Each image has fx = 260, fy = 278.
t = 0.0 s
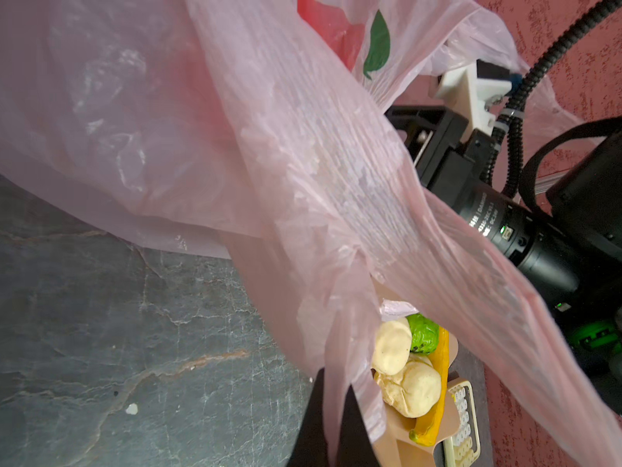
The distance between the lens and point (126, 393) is 17.6 centimeters.
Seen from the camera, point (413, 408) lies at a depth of 28.4 centimeters.
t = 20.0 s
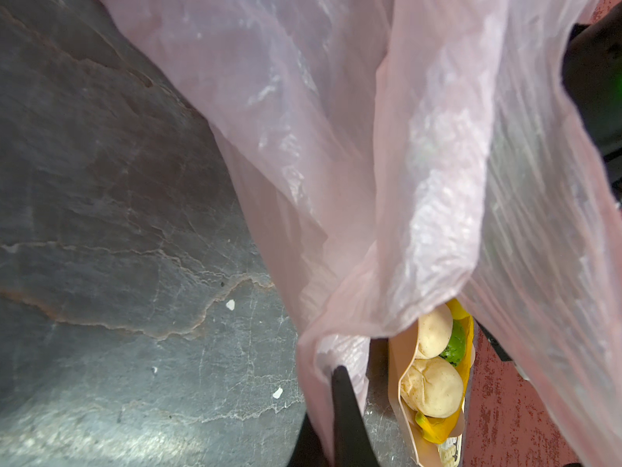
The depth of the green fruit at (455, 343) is 32.6 centimeters.
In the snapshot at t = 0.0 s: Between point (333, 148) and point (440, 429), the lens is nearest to point (333, 148).
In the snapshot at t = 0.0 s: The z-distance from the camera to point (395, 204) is 8.2 centimeters.
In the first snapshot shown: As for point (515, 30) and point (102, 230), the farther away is point (515, 30).
